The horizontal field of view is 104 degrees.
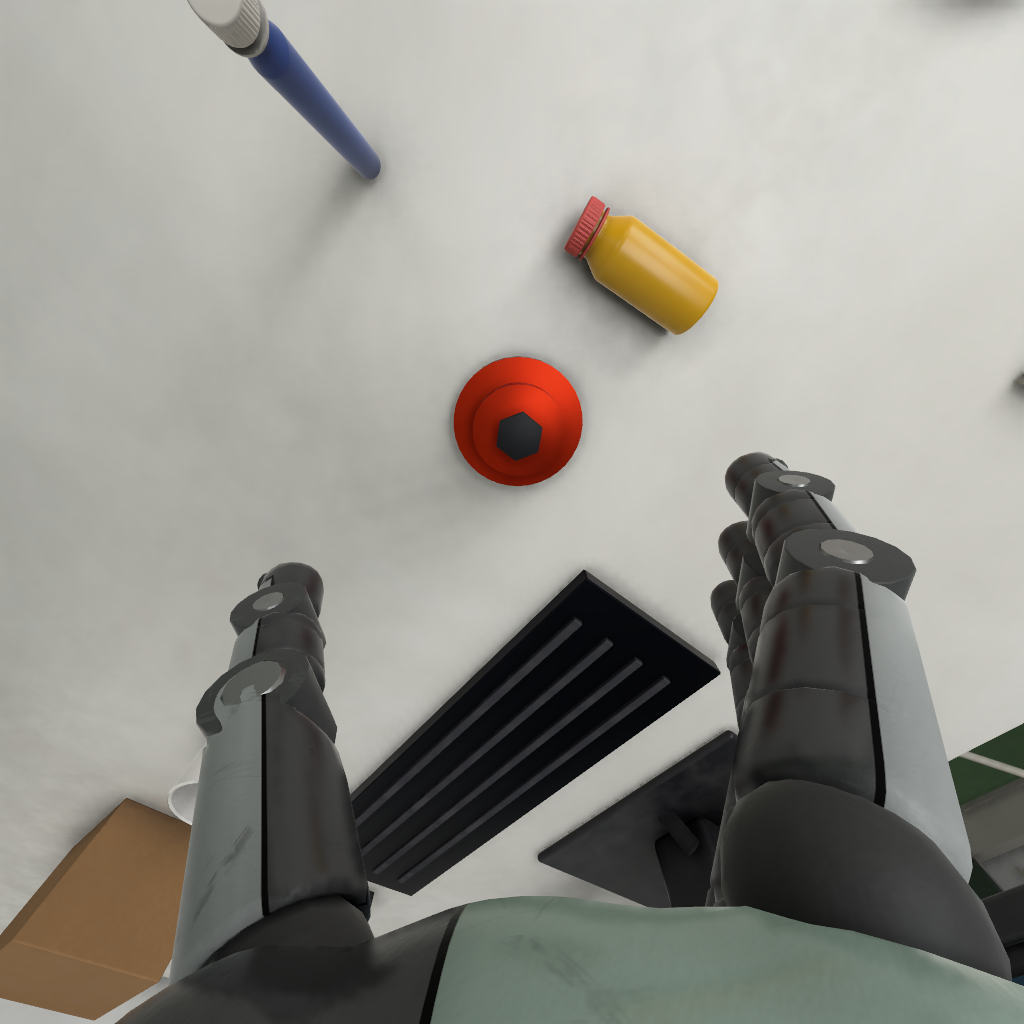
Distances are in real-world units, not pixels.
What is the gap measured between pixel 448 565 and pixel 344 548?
0.099 m

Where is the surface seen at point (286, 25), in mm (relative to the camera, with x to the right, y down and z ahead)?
(-130, -280, 229)

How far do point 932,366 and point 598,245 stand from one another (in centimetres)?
28.8

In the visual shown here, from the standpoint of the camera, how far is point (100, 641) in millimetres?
425

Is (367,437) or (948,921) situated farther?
(367,437)

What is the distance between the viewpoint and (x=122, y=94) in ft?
0.790

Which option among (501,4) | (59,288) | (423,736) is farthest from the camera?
(423,736)

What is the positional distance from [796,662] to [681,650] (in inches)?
16.15

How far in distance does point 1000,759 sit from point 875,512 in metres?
2.461

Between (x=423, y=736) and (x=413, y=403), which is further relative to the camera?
(x=423, y=736)

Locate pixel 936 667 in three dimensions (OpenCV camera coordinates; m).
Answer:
(0.483, 0.177, 0.453)

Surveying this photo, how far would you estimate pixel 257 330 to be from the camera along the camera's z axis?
29.7 centimetres

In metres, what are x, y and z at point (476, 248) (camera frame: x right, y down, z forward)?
(-0.025, -0.183, 0.276)

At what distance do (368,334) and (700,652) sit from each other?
1.465 ft

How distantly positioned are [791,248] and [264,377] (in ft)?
1.306

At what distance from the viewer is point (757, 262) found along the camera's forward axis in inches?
11.07

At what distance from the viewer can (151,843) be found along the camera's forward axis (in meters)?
0.533

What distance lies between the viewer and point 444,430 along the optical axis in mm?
331

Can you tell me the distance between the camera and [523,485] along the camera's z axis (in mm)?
343

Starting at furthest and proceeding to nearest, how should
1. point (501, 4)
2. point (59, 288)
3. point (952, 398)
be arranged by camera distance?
point (952, 398) → point (59, 288) → point (501, 4)

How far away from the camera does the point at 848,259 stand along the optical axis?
0.281m

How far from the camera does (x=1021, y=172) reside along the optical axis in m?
0.261

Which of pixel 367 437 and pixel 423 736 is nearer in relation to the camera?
pixel 367 437
